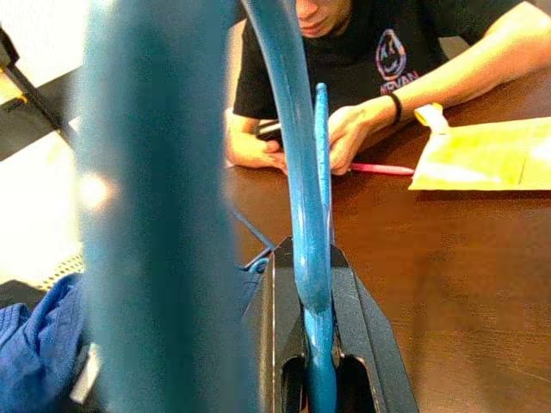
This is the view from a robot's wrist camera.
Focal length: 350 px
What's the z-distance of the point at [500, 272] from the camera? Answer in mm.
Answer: 242 mm
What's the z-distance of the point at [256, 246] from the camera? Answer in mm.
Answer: 453 mm
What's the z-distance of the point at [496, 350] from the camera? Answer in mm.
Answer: 205 mm
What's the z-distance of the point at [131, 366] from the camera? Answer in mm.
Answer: 36 mm
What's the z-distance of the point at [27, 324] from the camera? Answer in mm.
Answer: 235 mm
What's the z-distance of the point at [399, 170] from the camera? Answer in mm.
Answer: 407 mm
